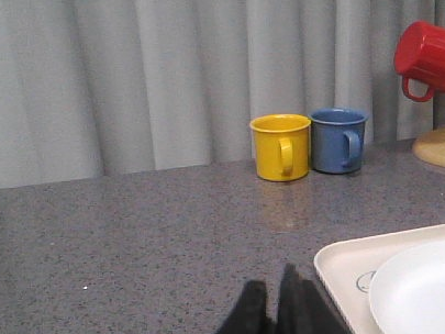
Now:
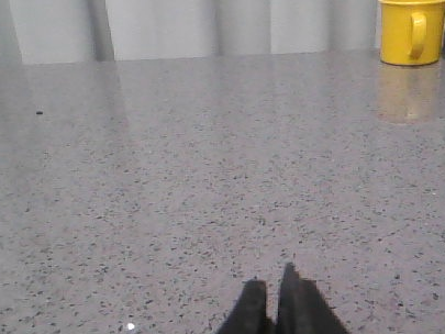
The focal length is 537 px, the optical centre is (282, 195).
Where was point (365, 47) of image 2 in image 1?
[244, 157]
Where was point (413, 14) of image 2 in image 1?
[281, 140]
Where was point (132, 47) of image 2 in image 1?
[13, 176]
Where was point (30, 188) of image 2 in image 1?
out of view
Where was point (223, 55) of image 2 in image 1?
[108, 174]
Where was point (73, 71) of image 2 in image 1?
out of view
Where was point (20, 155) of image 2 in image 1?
out of view
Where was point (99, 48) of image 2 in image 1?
out of view
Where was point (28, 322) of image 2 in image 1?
out of view
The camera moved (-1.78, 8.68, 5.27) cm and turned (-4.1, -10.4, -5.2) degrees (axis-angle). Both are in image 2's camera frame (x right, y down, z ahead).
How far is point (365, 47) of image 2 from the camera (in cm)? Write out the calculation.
Same point in image 1: (244, 157)
Lens distortion: small
Corrected for the turn = (244, 157) rotated by (4.1, 10.4, 5.2) degrees = (347, 119)
Parallax in y = 119 - 47 = 72 px
Pixels from centre = 119 - 195 = -76 px
Depth = (focal length * move down - pixels from centre * move ahead) / parallax = (537 * 8.68 - (-76) * 5.27) / 72 = (4661.16 - (-400.52)) / 72 = 5061.68 / 72 = 70.3 cm
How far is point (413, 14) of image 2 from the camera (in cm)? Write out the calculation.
Same point in image 1: (281, 140)
Lens distortion: small
Corrected for the turn = (281, 140) rotated by (4.1, 10.4, 5.2) degrees = (387, 104)
Parallax in y = 104 - 14 = 90 px
Pixels from centre = 104 - 195 = -91 px
Depth = (focal length * move down - pixels from centre * move ahead) / parallax = (537 * 8.68 - (-91) * 5.27) / 90 = (4661.16 - (-479.57)) / 90 = 5140.73 / 90 = 57.1 cm
